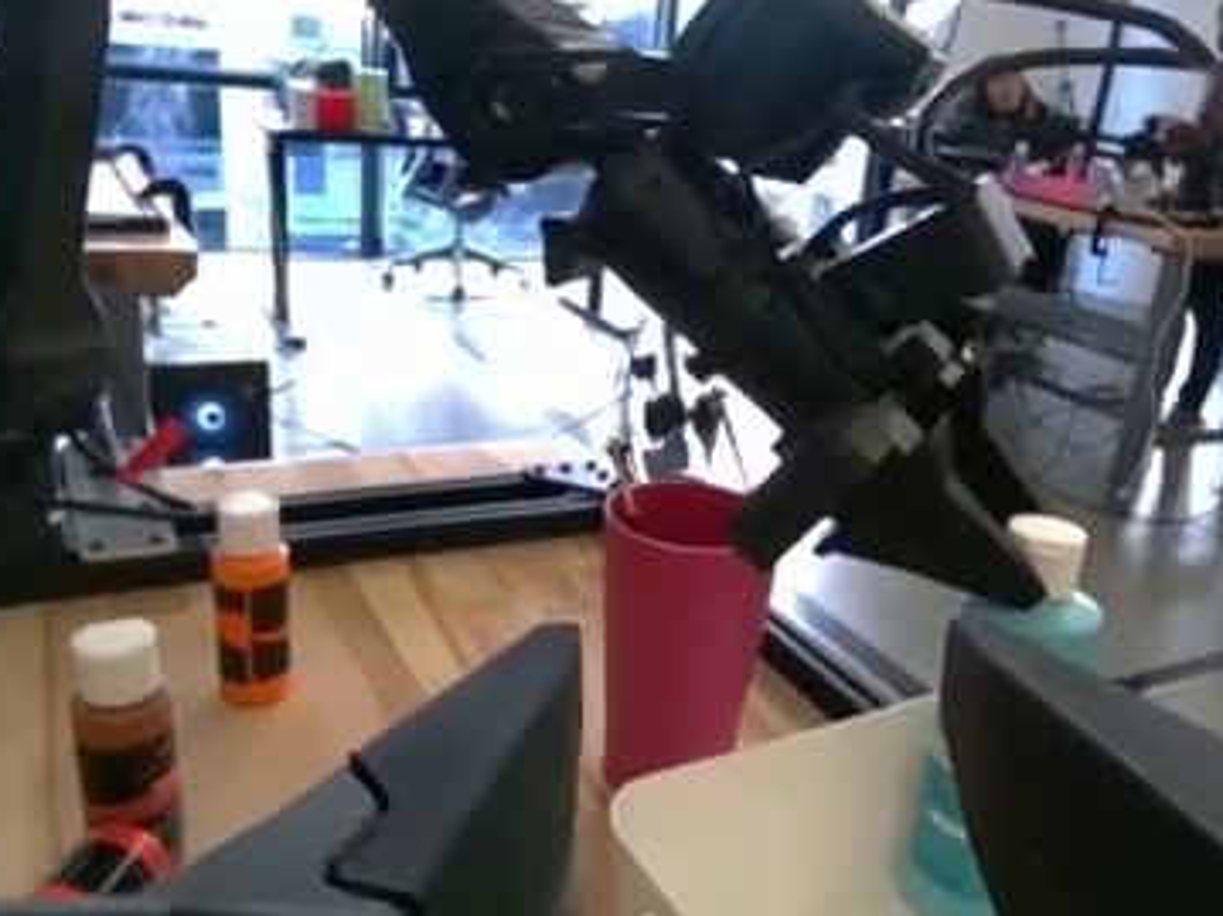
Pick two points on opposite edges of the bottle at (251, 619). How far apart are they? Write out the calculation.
Real span ~ 10.4 cm
Opposite edges: (248, 491), (254, 706)
Span in pixels = sqrt((254 - 248)**2 + (706 - 491)**2) = 215 px
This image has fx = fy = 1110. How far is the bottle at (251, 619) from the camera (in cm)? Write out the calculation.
Distance from the camera = focal length * real span / span in pixels = 1110 * 10.4 / 215 = 53.7 cm
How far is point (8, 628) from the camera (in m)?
0.573
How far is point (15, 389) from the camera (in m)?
0.546
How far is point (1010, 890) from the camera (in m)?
0.094
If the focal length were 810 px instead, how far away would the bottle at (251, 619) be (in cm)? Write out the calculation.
Distance from the camera = focal length * real span / span in pixels = 810 * 10.4 / 215 = 39.2 cm
